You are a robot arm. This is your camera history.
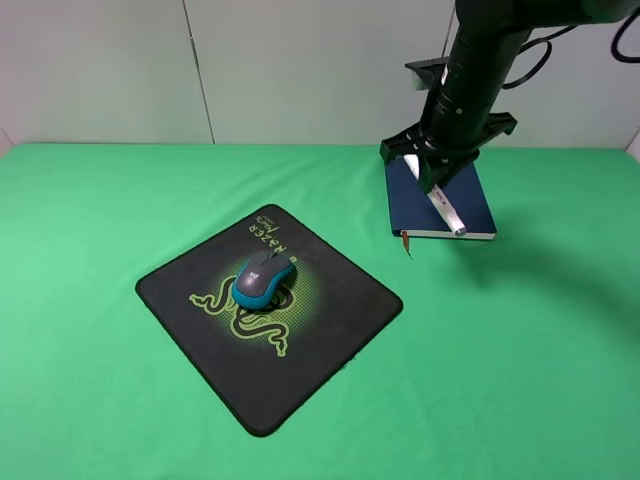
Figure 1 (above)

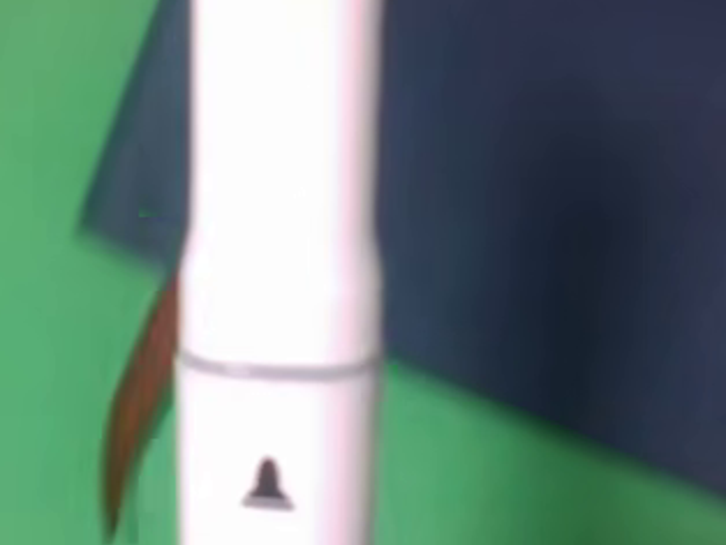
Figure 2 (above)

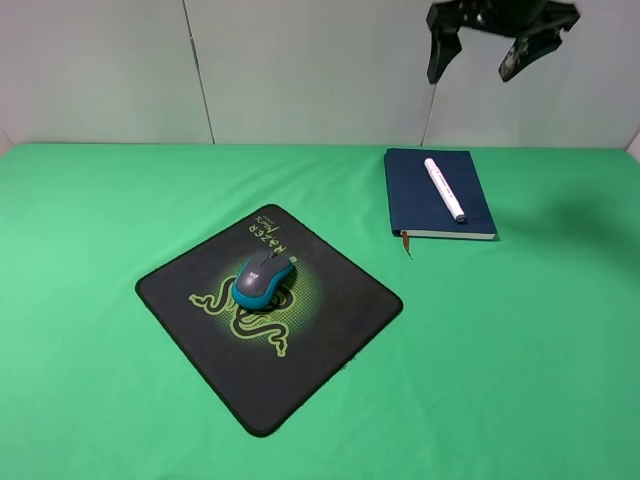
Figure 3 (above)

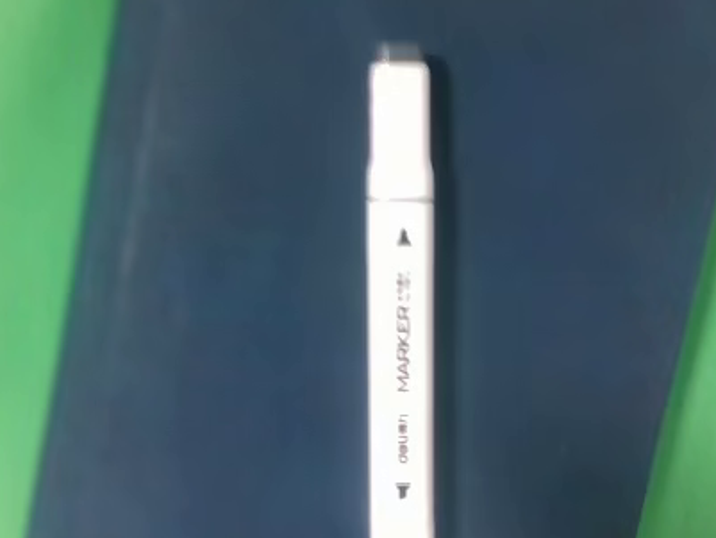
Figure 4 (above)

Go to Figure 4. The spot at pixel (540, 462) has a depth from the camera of 29.2 cm.
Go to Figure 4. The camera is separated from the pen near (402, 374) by 27.4 cm.
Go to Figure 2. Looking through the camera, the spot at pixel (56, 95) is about 22.1 cm away.
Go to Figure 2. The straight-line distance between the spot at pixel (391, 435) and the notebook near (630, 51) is 7.2 cm.
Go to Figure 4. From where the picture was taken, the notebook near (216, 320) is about 28.9 cm away.
